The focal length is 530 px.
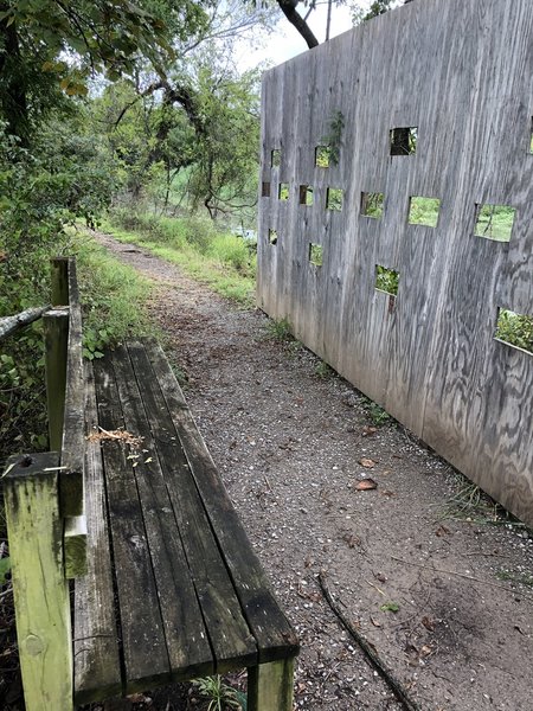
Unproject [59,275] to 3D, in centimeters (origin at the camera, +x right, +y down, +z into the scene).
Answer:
(-131, -51, 335)

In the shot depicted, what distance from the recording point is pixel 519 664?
225 centimetres

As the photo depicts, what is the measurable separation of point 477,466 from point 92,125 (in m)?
15.2

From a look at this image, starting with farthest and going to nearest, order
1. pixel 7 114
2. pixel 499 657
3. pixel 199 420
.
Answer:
pixel 7 114 → pixel 199 420 → pixel 499 657

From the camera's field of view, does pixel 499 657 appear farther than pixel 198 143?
No

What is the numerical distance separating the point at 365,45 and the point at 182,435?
3705mm

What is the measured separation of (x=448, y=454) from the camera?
377 centimetres

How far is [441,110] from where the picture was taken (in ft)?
11.9

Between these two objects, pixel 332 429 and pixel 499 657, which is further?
pixel 332 429

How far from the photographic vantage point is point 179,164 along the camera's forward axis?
16.5 metres

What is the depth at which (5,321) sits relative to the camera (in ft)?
6.62

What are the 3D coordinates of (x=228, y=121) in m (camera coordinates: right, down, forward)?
(-1.09, -6.65, 15.06)

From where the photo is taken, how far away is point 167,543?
2064mm

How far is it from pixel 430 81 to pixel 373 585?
130 inches

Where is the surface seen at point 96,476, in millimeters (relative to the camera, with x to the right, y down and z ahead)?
(-797, 569, 2482)

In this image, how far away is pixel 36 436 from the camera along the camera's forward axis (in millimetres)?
3098

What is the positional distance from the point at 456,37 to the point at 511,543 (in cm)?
316

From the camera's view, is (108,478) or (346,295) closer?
(108,478)

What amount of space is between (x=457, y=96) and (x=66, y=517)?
11.5ft

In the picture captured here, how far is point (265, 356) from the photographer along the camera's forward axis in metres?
6.16

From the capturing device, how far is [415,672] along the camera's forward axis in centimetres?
219

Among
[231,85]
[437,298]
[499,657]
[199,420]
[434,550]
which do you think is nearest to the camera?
[499,657]

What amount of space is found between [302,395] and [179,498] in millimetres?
2832
